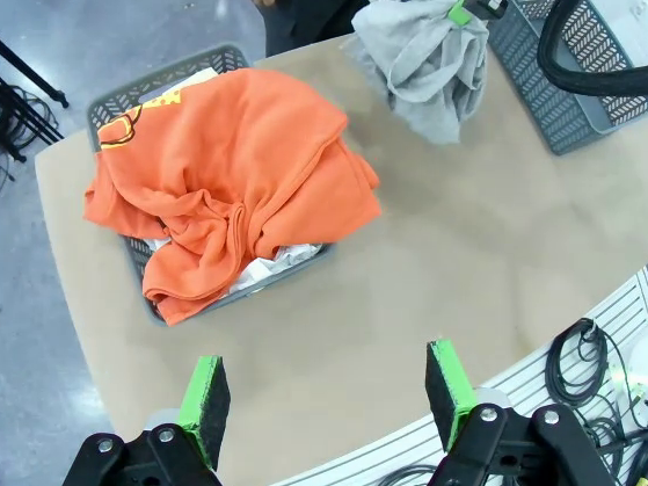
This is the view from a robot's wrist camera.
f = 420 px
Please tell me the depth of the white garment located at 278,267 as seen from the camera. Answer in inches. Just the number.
17.6
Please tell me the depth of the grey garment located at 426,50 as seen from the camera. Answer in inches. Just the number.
16.4
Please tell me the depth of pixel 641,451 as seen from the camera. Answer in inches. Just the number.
28.2
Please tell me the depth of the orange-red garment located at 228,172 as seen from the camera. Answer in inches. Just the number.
17.3
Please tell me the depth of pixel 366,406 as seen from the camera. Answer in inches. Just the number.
21.5
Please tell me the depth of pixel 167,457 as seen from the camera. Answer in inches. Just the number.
3.5
